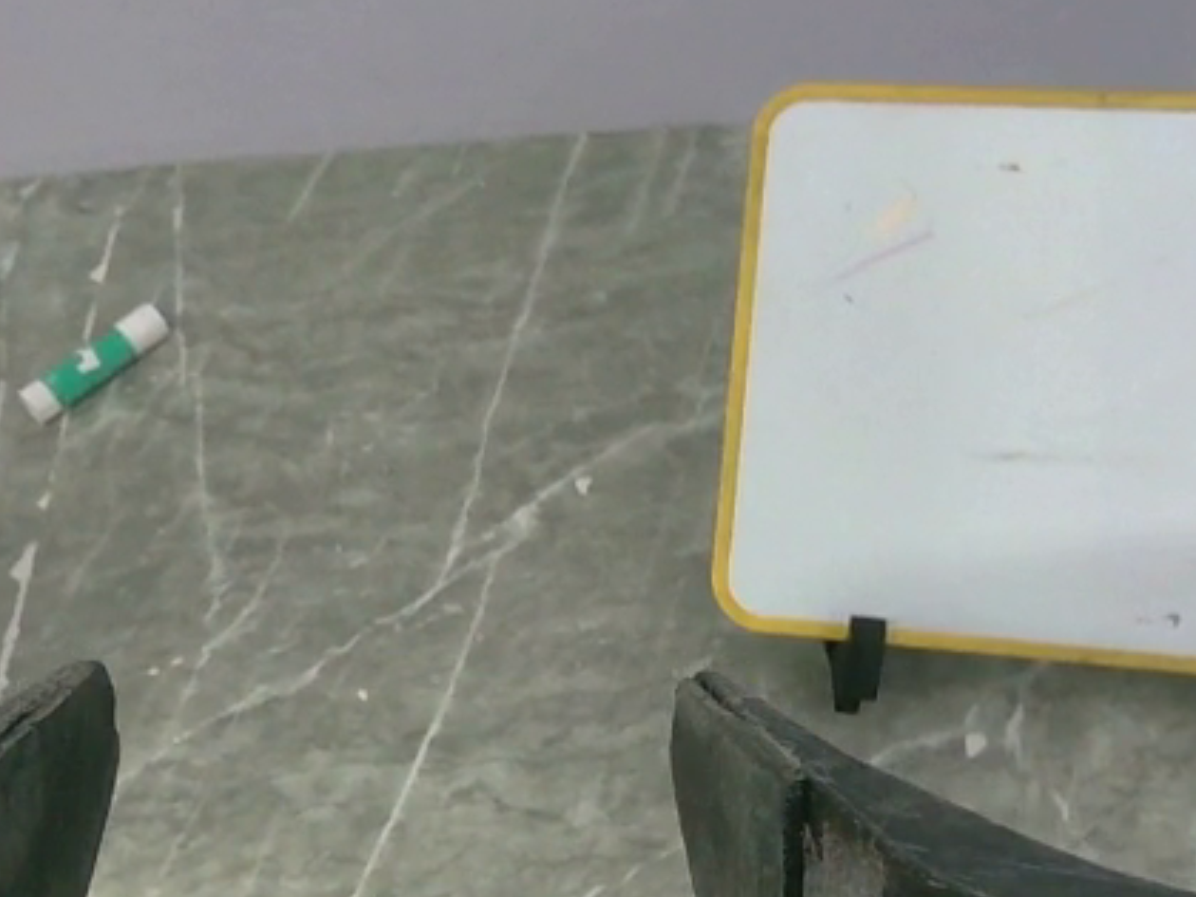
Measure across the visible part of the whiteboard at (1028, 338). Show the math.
Real size ~ 20.9 cm
Opposite edges: (1019, 653), (1035, 95)
Size in pixels = sqrt((1035 - 1019)**2 + (653 - 95)**2) = 558 px
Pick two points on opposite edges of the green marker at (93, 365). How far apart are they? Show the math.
Real size ~ 8.4 cm
Opposite edges: (29, 411), (164, 316)
Size in pixels = sqrt((164 - 29)**2 + (411 - 316)**2) = 165 px
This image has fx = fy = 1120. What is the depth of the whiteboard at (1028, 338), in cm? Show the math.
Depth = focal length * real size / size in pixels = 1120 * 20.9 / 558 = 41.9 cm
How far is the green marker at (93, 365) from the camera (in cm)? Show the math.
Depth = focal length * real size / size in pixels = 1120 * 8.4 / 165 = 57.0 cm
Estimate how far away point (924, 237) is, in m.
0.42
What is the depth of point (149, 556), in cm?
51.7
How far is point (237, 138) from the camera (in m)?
0.66
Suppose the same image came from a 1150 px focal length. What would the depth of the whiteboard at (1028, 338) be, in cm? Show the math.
Depth = focal length * real size / size in pixels = 1150 * 20.9 / 558 = 43.1 cm
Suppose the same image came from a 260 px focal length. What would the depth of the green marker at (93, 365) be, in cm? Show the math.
Depth = focal length * real size / size in pixels = 260 * 8.4 / 165 = 13.2 cm
